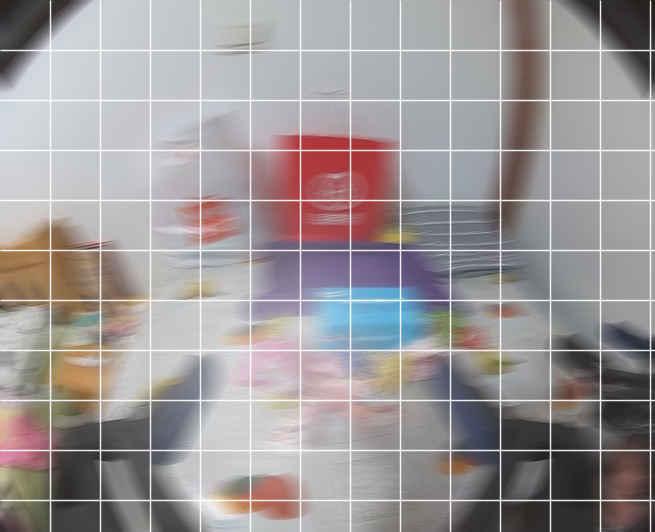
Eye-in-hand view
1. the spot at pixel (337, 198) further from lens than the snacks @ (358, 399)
yes
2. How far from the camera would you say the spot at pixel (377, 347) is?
approximately 36.0 centimeters
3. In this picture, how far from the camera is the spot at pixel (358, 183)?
approximately 53.8 centimeters
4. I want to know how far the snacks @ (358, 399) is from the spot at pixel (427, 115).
approximately 66.8 centimeters
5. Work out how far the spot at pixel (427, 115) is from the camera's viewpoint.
approximately 56.7 centimeters
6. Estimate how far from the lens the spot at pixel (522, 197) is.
approximately 64.6 centimeters
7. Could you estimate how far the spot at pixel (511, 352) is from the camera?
approximately 35.7 centimeters
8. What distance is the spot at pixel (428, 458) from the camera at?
approximately 21.7 centimeters
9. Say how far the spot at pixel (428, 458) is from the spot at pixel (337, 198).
approximately 49.7 centimeters
